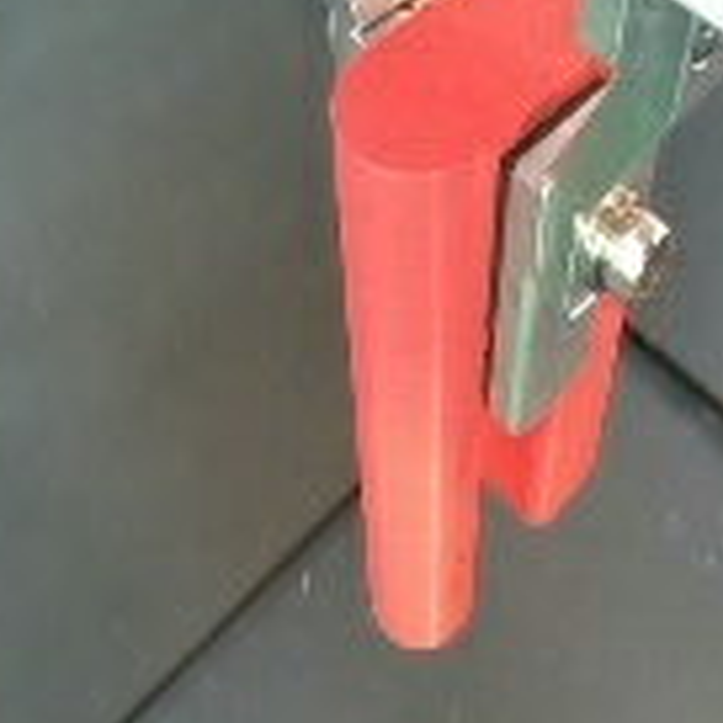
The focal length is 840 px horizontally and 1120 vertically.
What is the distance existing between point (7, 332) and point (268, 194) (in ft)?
0.368

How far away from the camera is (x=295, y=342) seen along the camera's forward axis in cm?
36.8

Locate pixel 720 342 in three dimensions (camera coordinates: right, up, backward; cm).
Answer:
(17.1, 0.7, -38.8)

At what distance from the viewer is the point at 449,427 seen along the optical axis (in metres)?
0.147

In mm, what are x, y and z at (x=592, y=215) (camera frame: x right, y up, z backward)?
(33, 15, -119)

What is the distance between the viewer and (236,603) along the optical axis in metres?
0.351

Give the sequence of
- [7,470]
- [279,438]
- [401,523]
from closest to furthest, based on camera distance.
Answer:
[401,523], [7,470], [279,438]

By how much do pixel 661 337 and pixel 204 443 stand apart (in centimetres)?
22.3

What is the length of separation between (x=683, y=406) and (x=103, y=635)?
0.904 feet

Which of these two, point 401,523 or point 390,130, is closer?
point 390,130

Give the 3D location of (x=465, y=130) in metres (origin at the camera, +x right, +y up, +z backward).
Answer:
(0.015, 0.024, -0.122)

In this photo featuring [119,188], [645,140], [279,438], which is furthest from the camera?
[279,438]

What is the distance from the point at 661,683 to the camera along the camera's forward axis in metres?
0.326

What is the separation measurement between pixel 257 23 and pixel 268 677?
8.09 inches

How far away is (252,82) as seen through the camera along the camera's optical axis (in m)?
0.363

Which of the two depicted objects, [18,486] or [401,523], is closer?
[401,523]

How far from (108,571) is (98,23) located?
158 millimetres

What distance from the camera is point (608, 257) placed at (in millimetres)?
118

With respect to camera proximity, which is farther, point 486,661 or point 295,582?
point 295,582

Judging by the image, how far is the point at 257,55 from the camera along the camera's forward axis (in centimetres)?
36.5

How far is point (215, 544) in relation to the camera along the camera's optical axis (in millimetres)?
348

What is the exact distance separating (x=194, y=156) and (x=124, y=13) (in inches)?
1.84

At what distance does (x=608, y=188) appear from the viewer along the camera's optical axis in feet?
0.391
